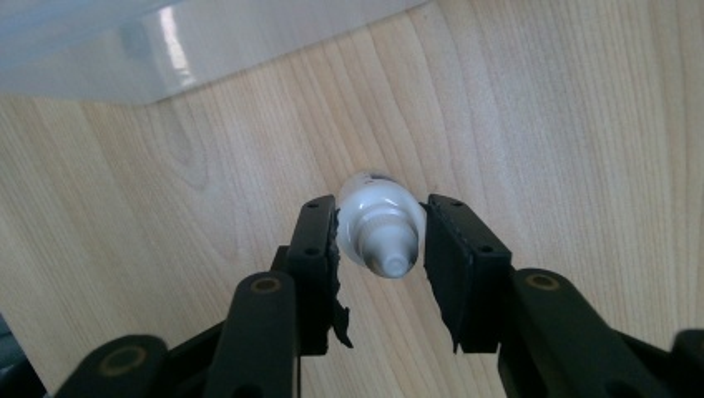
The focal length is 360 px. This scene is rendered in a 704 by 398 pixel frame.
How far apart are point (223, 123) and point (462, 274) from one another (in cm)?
12.8

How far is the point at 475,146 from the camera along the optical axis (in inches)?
6.56

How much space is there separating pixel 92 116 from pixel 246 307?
0.148 meters

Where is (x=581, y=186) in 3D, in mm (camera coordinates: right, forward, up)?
(111, 172, 6)

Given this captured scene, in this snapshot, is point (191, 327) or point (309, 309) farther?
point (191, 327)

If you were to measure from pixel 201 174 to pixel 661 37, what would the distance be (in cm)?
21.6

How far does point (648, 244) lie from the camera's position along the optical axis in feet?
0.587

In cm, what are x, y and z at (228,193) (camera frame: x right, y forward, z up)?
(-5.7, 16.7, 0.3)

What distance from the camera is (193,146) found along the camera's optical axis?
0.533ft

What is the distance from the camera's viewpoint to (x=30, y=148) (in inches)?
6.33

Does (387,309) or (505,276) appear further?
(387,309)

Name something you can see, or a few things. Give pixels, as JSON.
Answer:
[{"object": "small white bottle", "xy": [377, 224]}]

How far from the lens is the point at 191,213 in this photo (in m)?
0.169

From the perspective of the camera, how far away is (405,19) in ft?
0.508

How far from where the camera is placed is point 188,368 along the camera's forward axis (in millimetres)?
60

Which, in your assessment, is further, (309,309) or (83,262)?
(83,262)

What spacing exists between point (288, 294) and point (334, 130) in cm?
10.9

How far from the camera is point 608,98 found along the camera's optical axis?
0.164m
